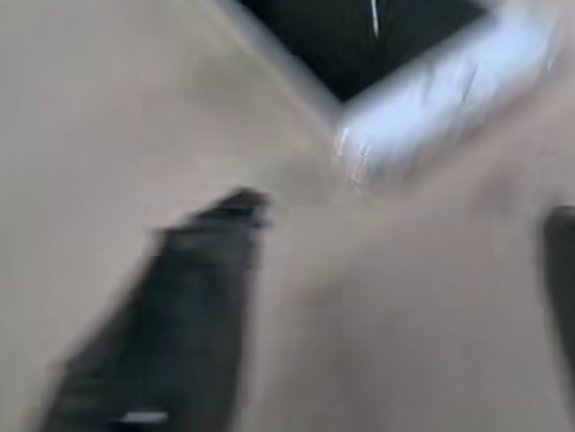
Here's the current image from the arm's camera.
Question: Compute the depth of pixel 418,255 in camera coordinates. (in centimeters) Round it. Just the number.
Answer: 12

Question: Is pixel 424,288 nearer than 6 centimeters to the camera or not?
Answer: No.

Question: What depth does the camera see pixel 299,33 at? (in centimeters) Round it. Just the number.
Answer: 15

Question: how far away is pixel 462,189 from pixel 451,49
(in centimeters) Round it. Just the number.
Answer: 4

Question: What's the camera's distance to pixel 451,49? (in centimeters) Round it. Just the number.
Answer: 14

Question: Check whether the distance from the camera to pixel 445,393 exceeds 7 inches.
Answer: No.

